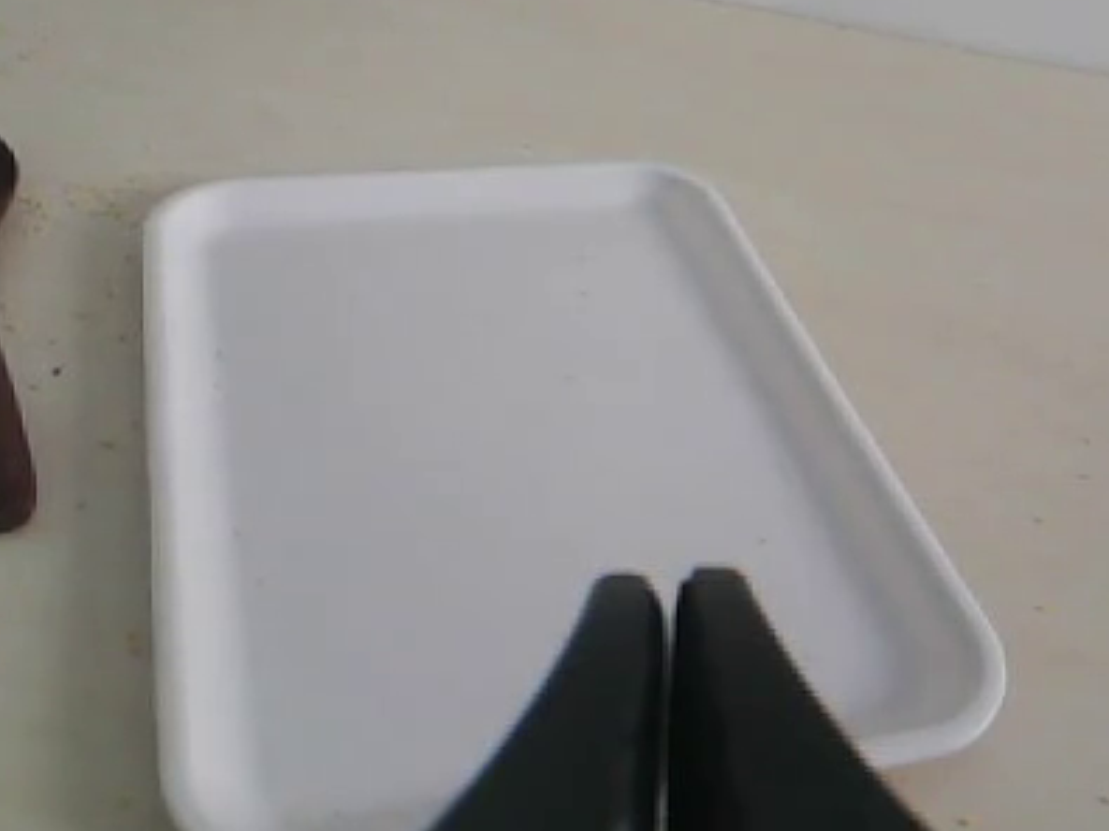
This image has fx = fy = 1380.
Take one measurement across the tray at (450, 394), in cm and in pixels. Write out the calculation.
Real size ≈ 20.1 cm
Opposite edges: (156, 536), (911, 505)
Apparent size = √((911 − 156)² + (536 − 505)²) = 756 px
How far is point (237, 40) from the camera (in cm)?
57.6
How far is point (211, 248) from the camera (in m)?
0.456
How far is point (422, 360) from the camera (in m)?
0.425
